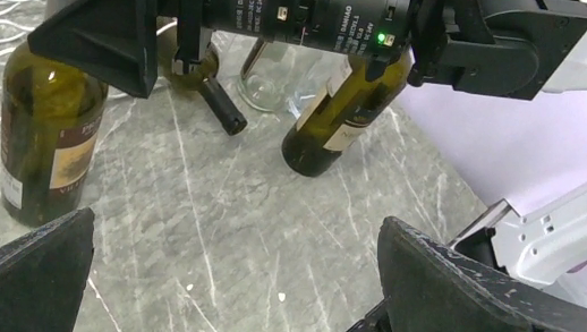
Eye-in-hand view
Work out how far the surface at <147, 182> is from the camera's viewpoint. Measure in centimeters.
54.9

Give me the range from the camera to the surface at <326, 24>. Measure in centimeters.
25.3

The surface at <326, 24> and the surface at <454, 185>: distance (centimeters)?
61.9

